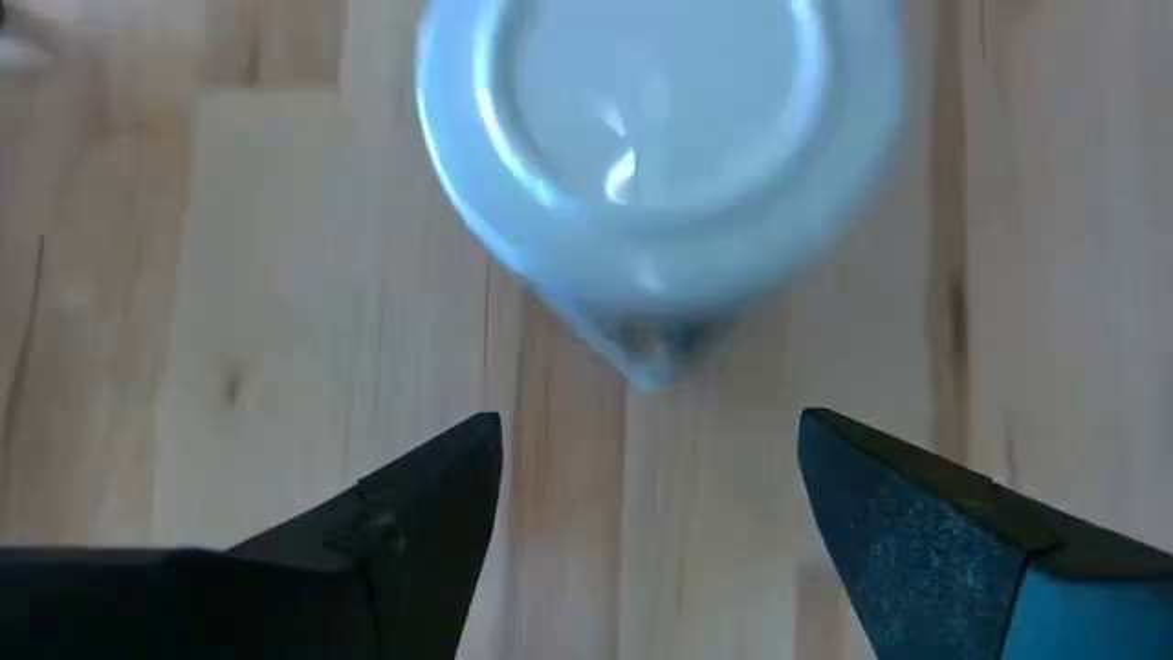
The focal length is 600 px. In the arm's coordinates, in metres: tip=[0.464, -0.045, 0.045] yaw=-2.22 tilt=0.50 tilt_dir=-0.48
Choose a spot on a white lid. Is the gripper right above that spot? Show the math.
White lid: pixel (563, 131)
Spot straight below the gripper: (646, 433)
Offset right in the picture: about -0.010 m
Offset up in the picture: about 0.044 m
Picture right, in the arm's axes = (cos(yaw), sin(yaw)) = (cos(-2.22), sin(-2.22)) = (-0.605, -0.797)
Picture up, in the arm's axes = (-sin(yaw), cos(yaw)) = (0.797, -0.605)
Move = offset right * picture right + offset up * picture up = -0.010 * (-0.605, -0.797) + 0.044 * (0.797, -0.605) = (0.041, -0.019) m
Goal = tip + move = (0.464, -0.045) + (0.041, -0.019) = (0.505, -0.064) m
Length of the move = sqrt(0.041^2 + (-0.019)^2) = 0.045 m
Lined up (within 0.02 m)? 0.045 >= 0.02, so no
